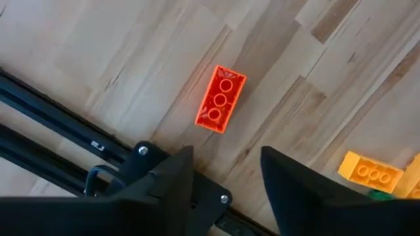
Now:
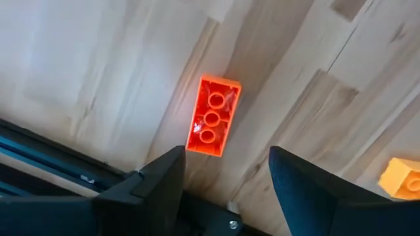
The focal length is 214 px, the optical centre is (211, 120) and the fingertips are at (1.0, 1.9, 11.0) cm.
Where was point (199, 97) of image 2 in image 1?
[213, 81]
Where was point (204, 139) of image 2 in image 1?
[211, 117]
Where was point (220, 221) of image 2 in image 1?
[213, 195]
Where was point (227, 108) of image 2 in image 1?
[232, 93]
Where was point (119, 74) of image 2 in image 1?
[145, 57]
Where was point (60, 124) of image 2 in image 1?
[79, 94]
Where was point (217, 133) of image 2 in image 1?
[222, 113]
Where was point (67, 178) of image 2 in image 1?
[78, 143]
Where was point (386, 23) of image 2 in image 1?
[344, 49]
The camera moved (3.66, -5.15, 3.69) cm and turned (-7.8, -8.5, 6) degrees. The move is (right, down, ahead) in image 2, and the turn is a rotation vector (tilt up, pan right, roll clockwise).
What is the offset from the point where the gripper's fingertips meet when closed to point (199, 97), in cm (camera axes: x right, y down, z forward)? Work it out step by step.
In image 1: (213, 81)
Lens distortion: small
With the camera's turn undone = (213, 81) rotated by (7.8, 8.5, -6) degrees = (240, 48)
Shift in y = 48 - 97 = -49 px
Pixels from centre = 48 - 120 = -72 px
Depth = (focal length × move down - pixels from centre × move ahead) / shift = (214 × (-5.15) - (-72) × 3.69) / (-49) = (-1102.1 - (-265.68)) / (-49) = -836.42 / (-49) = 17.1 cm
Right of the camera = (x - centre x) × depth / focal length = (199 - 211) × 17.1 / 214 = -1.0 cm
Down from the camera = (y - centre y) × depth / focal length = (97 - 120) × 17.1 / 214 = -1.8 cm
Offset = (right, down, depth) - fingertips = (-1.0, -1.8, 17.1) - (1.0, 1.9, 11.0) = (-2.0, -3.7, 6.1) cm
Would the fingertips close on that exact spot? no
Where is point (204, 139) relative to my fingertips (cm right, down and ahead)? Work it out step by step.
In image 1: (211, 117)
Lens distortion: small
With the camera's turn undone = (211, 117) rotated by (7.8, 8.5, -6) degrees = (241, 86)
Shift in y = 86 - 139 = -53 px
Pixels from centre = 86 - 120 = -34 px
Depth = (focal length × move down - pixels from centre × move ahead) / shift = (214 × (-5.15) - (-34) × 3.69) / (-53) = (-1102.1 - (-125.46)) / (-53) = -976.64 / (-53) = 18.4 cm
Right of the camera = (x - centre x) × depth / focal length = (204 - 211) × 18.4 / 214 = -0.6 cm
Down from the camera = (y - centre y) × depth / focal length = (139 - 120) × 18.4 / 214 = 1.6 cm
Offset = (right, down, depth) - fingertips = (-0.6, 1.6, 18.4) - (1.0, 1.9, 11.0) = (-1.6, -0.3, 7.4) cm
Would the fingertips close on that exact spot? no
